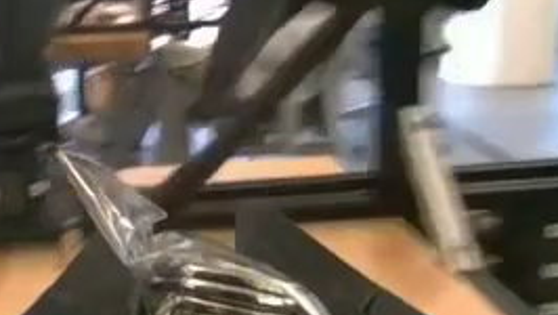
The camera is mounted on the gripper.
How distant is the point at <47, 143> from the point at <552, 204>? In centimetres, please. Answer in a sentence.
The 3D distance between the point at <552, 204> and the point at <47, 143> comes to 48.8 cm.
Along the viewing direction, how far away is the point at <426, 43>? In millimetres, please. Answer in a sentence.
The depth of the point at <426, 43> is 642 mm.
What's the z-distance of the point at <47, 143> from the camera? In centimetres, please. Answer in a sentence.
Measured from the camera, the point at <47, 143> is 59.9 cm away.
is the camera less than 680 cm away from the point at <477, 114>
Yes
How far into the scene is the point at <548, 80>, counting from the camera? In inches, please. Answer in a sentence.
From where the picture was taken, the point at <548, 80> is about 184.5 in away.
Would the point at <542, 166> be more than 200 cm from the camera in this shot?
No
